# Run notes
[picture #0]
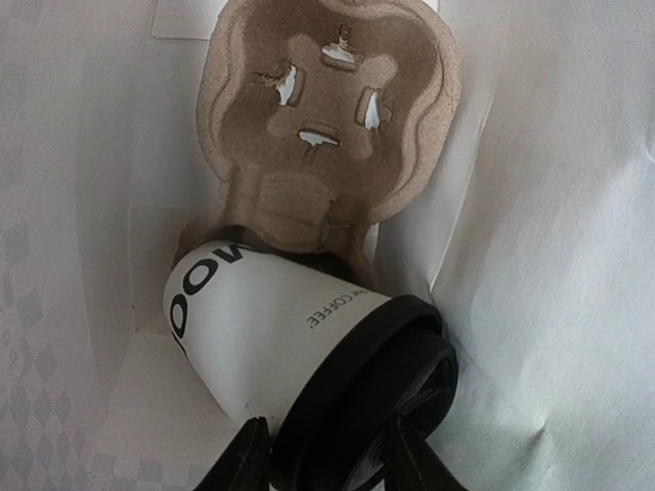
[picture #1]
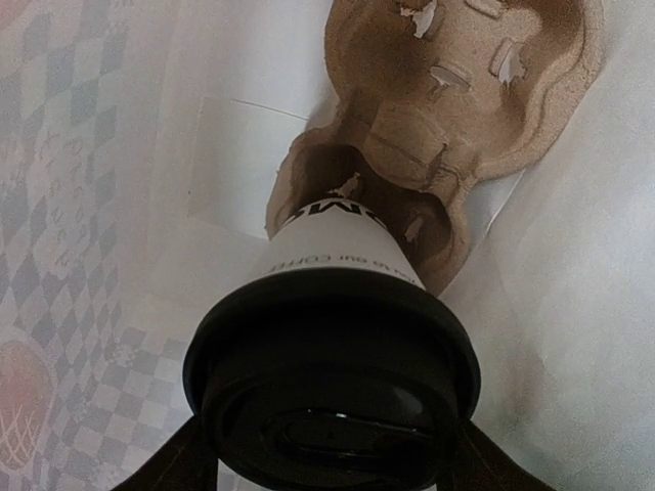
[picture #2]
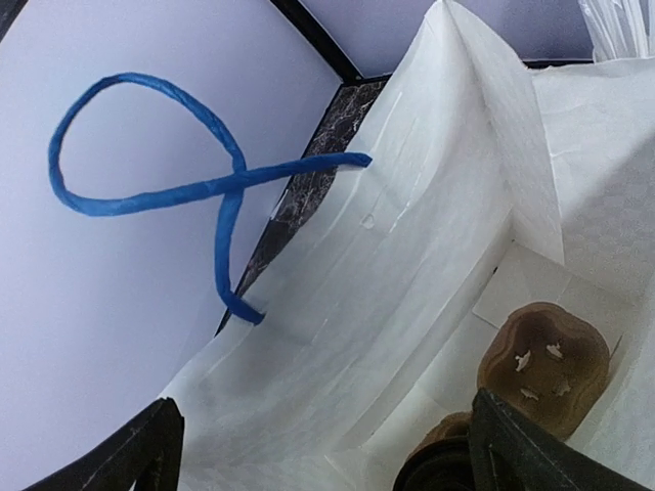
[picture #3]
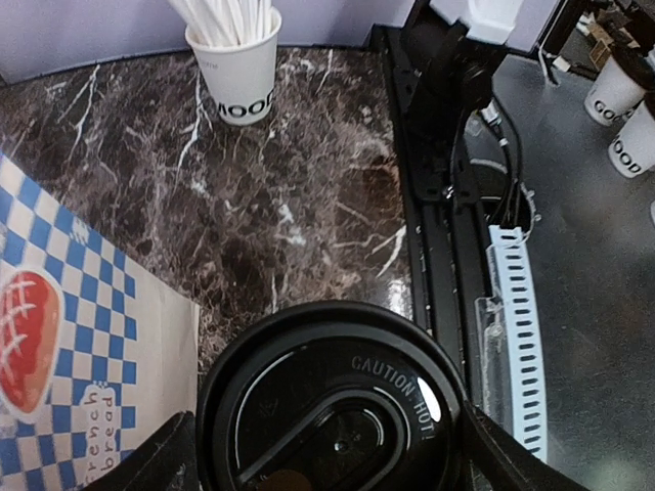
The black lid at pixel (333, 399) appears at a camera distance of 9 cm.
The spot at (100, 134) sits 35 cm from the camera.
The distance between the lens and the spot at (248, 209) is 32 cm.
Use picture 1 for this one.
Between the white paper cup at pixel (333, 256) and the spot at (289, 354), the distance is 3 cm.
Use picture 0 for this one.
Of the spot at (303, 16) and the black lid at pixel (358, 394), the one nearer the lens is the black lid at pixel (358, 394).
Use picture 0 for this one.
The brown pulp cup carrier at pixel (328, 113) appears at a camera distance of 15 cm.
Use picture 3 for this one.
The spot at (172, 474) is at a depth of 6 cm.
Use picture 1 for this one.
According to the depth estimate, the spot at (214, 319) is 8 cm from the camera.
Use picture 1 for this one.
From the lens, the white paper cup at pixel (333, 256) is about 9 cm away.
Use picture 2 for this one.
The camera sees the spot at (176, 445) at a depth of 9 cm.
